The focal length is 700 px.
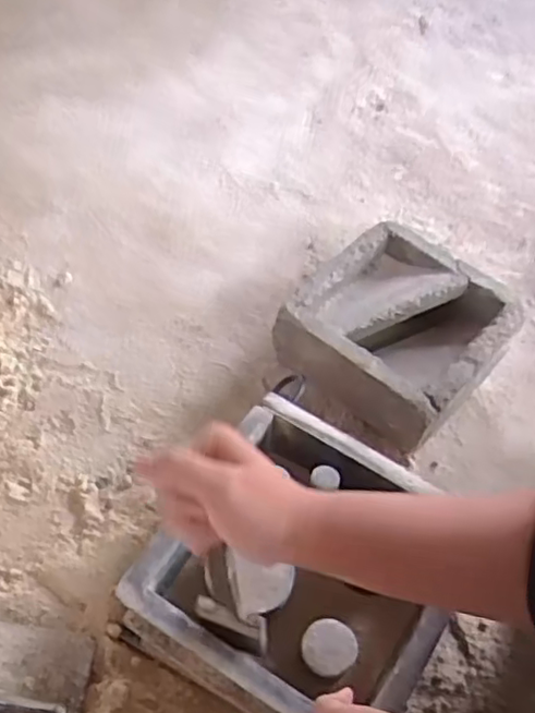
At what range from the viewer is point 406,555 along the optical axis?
373 millimetres

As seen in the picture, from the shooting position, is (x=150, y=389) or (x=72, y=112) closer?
(x=150, y=389)

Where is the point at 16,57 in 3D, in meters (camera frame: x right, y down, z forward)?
(-0.368, -0.433, 1.072)

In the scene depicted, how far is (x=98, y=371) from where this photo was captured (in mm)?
815

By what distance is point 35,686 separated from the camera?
1.943 ft

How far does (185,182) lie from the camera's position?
37.98 inches

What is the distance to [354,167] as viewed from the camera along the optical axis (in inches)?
39.70

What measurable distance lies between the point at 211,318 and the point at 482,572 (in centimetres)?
54.4

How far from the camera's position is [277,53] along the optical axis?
1137 millimetres

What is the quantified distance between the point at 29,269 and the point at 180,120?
31.0 cm

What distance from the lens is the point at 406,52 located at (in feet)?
3.906

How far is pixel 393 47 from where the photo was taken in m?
1.193

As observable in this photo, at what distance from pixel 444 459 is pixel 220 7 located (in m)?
0.822

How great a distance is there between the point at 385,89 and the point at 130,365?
0.598m

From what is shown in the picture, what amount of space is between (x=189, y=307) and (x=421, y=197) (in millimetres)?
372

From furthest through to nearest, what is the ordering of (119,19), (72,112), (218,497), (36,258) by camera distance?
(119,19), (72,112), (36,258), (218,497)

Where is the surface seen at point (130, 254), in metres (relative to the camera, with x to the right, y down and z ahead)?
(-0.174, -0.126, 0.901)

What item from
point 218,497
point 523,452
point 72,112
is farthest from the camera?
point 72,112

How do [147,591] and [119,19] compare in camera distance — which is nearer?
[147,591]

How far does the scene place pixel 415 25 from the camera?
4.077ft

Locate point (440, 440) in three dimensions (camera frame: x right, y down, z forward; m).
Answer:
(0.196, 0.097, 0.797)

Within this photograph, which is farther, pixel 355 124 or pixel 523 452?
pixel 355 124

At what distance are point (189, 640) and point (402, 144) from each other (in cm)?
77.3
